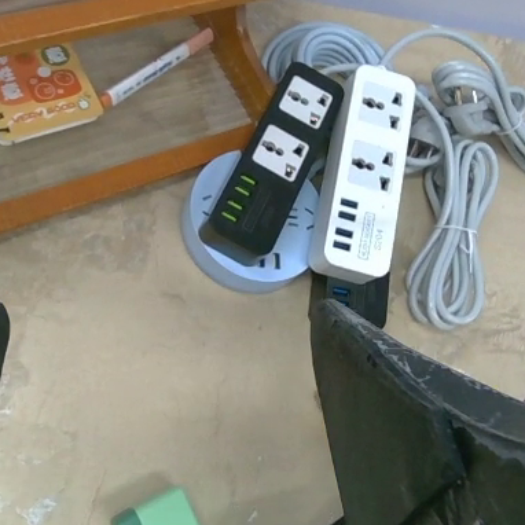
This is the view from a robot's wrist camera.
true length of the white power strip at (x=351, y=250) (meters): 0.164
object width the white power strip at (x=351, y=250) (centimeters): 5.5
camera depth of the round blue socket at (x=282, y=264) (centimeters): 43.3
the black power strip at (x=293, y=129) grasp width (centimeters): 4.9
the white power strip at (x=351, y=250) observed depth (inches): 16.0
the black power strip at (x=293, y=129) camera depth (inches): 17.1
